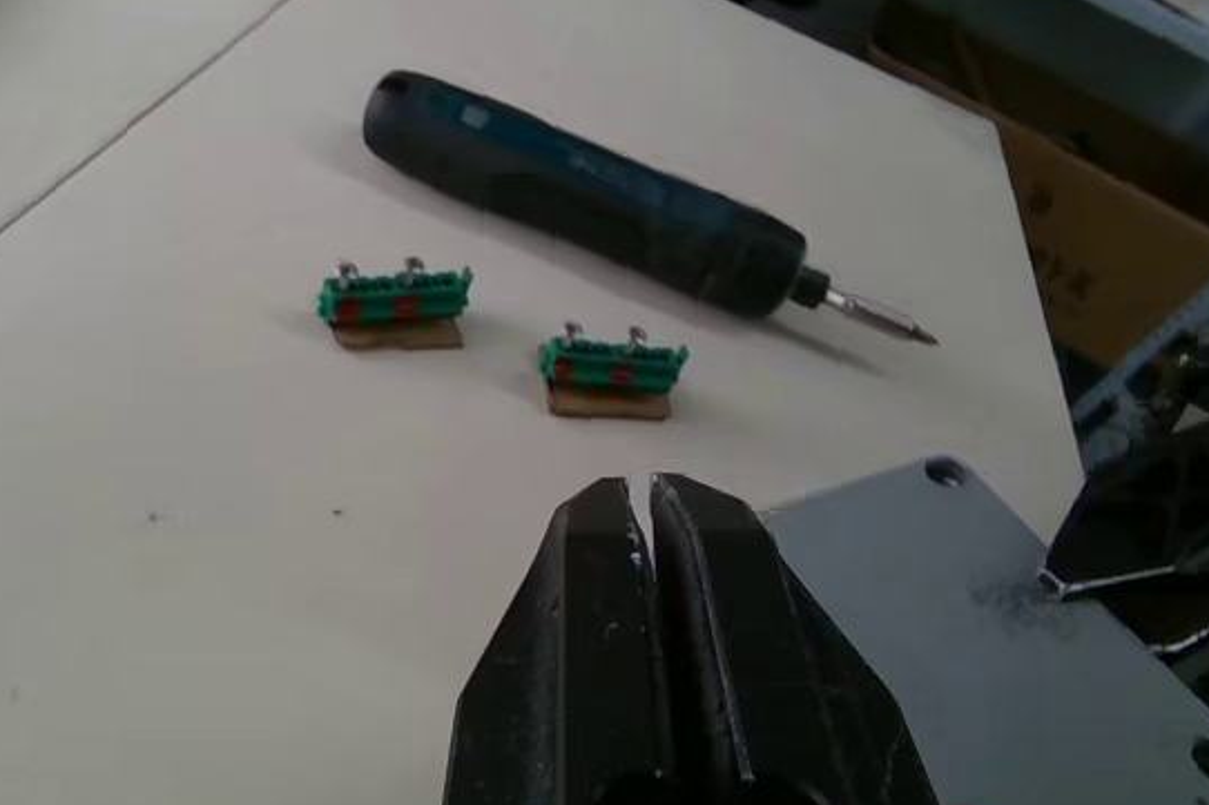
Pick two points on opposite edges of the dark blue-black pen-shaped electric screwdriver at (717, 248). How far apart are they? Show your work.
Physical size ≈ 23.5 cm
Edges: (369, 105), (930, 337)
Apparent size = √((930 - 369)² + (337 - 105)²) = 607 px
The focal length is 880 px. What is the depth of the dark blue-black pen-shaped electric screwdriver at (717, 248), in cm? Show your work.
Distance from the camera = focal length · physical size / apparent size = 880 · 23.5 / 607 = 34.1 cm
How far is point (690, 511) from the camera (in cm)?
8.3
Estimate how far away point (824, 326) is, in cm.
36.2
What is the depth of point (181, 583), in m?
0.21
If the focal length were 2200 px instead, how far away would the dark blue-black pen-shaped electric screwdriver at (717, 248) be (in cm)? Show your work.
Distance from the camera = focal length · physical size / apparent size = 2200 · 23.5 / 607 = 85.2 cm
